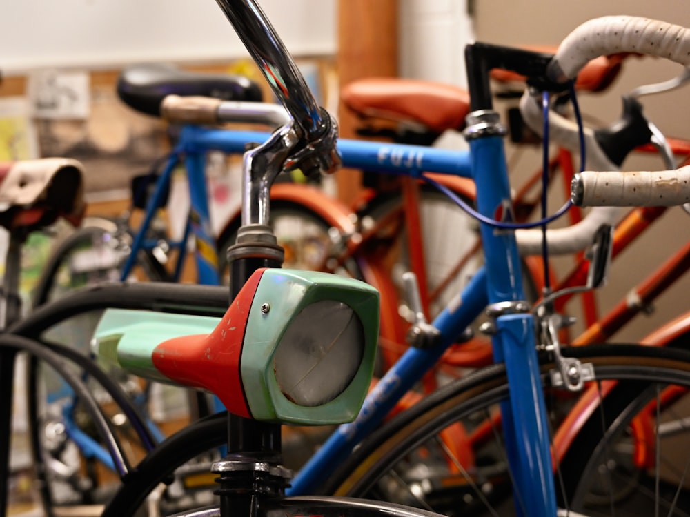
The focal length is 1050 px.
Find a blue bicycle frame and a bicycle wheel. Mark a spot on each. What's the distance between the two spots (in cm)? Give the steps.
Blue bicycle frame: at (237, 145), depth ≈ 137.0 cm
Bicycle wheel: at (51, 389), depth ≈ 166.5 cm
Offset in the image plane ≈ 48.1 cm
Depth offset = 166.5 - 137.0 = 29.5 cm
Distance = sqrt(offset in the image plane^2 + depth offset^2) = sqrt(48.1^2 + 29.5^2) = 56.4 cm
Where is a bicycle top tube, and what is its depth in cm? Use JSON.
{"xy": [346, 150], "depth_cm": 123.1}
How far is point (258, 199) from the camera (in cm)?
87.6
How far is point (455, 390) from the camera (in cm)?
103.1
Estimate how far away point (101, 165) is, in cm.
187.9
